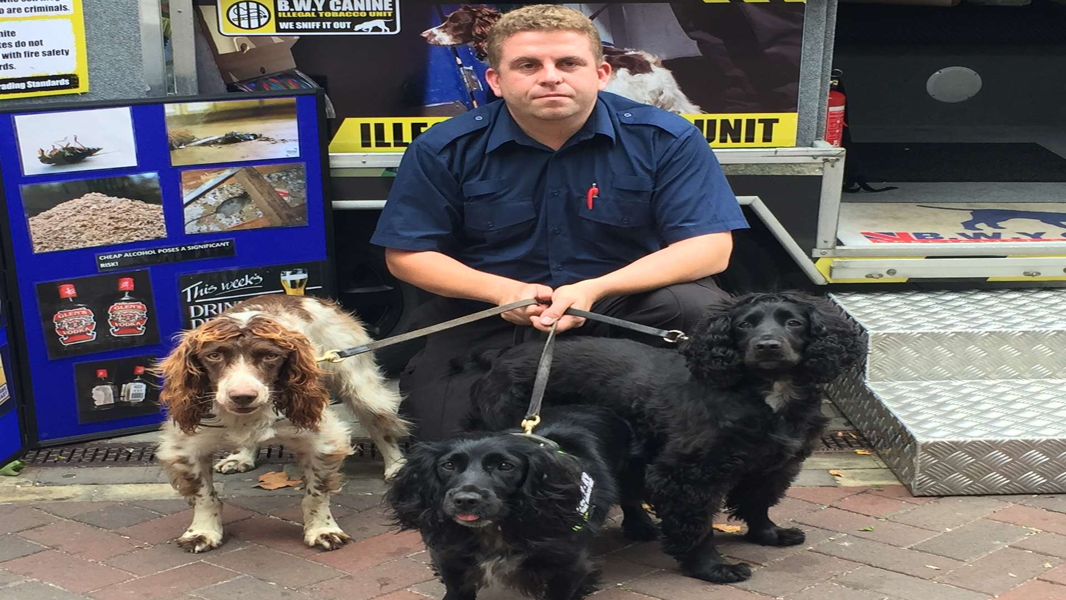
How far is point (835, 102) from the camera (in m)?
5.254
